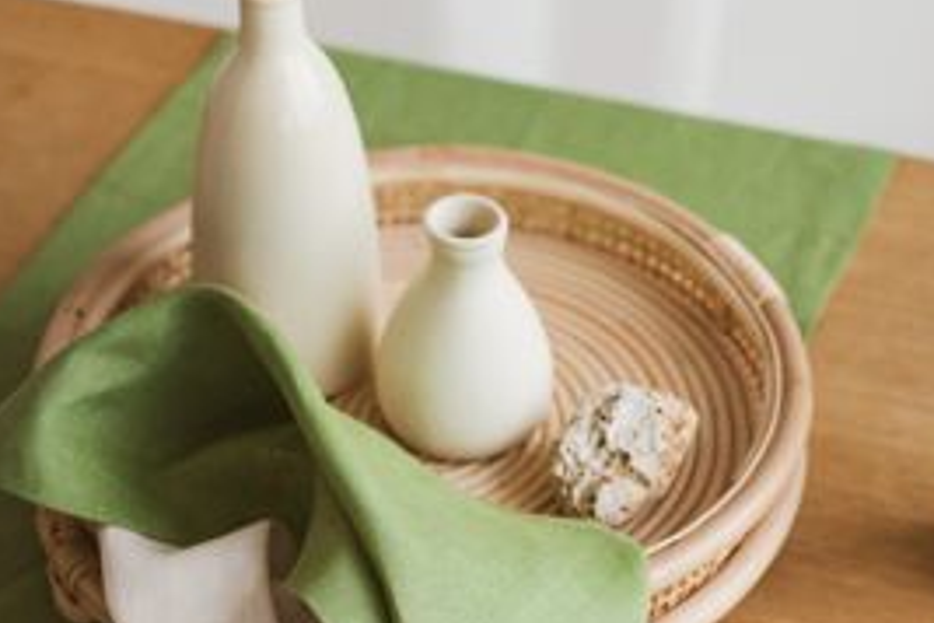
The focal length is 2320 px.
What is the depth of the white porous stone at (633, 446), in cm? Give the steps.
Edge pixels: (646, 386), (599, 523)
Real span ≈ 7.0 cm
Span in the image = √((646 − 599)² + (523 − 386)²) = 145 px
Depth = focal length × real span ÷ span in the image = 2320 × 7.0 ÷ 145 = 112.0 cm
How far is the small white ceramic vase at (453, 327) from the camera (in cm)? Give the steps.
Edge pixels: (464, 193), (464, 463)
Real span ≈ 13.1 cm
Span in the image = 463 − 193 = 270 px
Depth = focal length × real span ÷ span in the image = 2320 × 13.1 ÷ 270 = 112.6 cm
